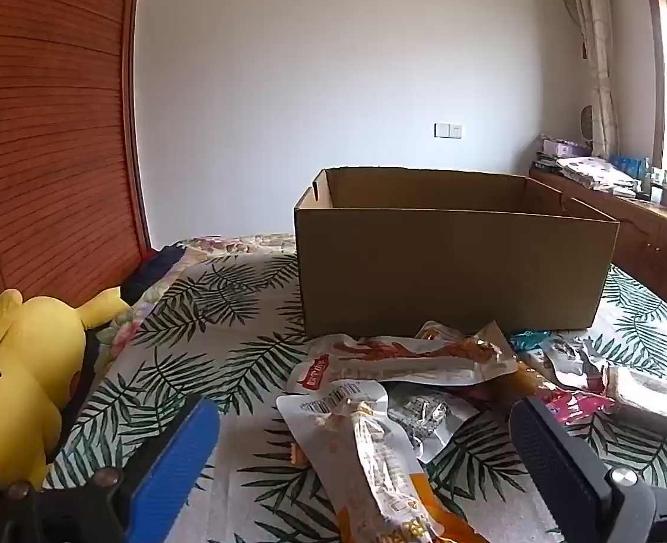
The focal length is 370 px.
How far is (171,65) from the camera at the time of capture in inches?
69.21

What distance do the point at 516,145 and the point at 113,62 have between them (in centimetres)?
218.6

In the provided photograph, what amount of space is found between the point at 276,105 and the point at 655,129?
2.11 meters

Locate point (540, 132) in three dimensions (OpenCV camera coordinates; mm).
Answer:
(1311, -927, 1969)

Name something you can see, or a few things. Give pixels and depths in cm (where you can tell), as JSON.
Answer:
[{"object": "open brown cardboard box", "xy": [455, 257], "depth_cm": 29.1}, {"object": "wooden slatted wardrobe", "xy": [42, 109]}, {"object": "yellow plush toy", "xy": [21, 383]}]

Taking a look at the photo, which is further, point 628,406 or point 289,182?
point 289,182

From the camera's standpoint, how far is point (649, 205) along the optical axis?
1148 millimetres

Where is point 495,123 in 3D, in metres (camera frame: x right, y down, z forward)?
(0.976, -0.933, 1.962)

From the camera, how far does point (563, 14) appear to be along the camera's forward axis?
1.61m

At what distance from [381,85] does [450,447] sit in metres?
2.06

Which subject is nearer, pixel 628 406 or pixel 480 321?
pixel 628 406

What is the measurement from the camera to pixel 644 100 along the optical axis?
126.6 centimetres

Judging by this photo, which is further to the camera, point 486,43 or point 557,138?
point 557,138

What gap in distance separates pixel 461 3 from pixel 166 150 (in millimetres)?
1969

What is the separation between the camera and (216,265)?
1.675 ft

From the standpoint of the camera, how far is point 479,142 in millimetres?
2016

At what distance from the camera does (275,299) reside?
1.339 feet

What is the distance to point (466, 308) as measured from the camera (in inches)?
12.33
